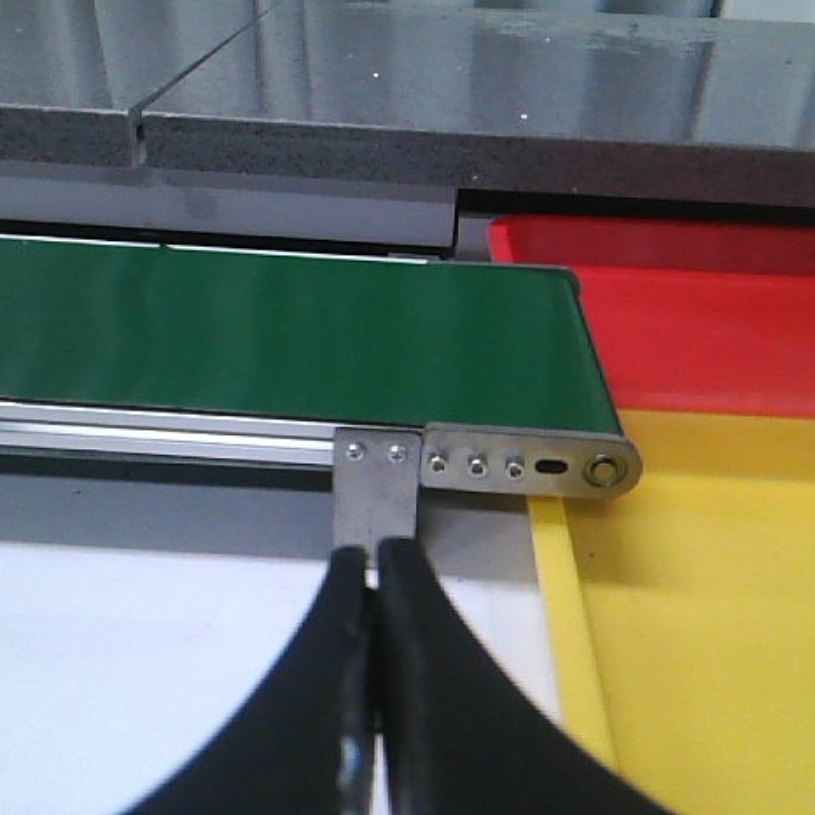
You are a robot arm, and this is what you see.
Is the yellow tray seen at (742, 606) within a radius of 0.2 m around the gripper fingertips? No
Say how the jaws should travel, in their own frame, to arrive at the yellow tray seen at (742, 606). 0.141 m to the right, 0.132 m down and 0.188 m forward
